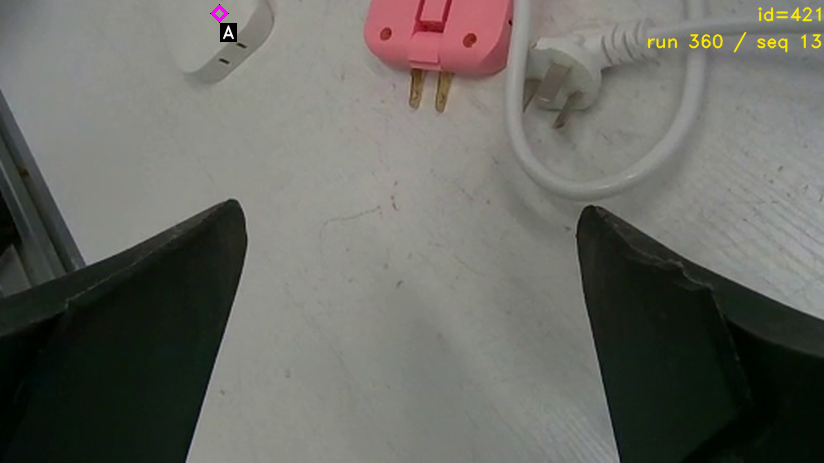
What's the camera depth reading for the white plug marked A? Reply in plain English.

The white plug marked A has a depth from the camera of 0.316 meters.

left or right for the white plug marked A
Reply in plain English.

The side of the gripper that the white plug marked A is on is the left.

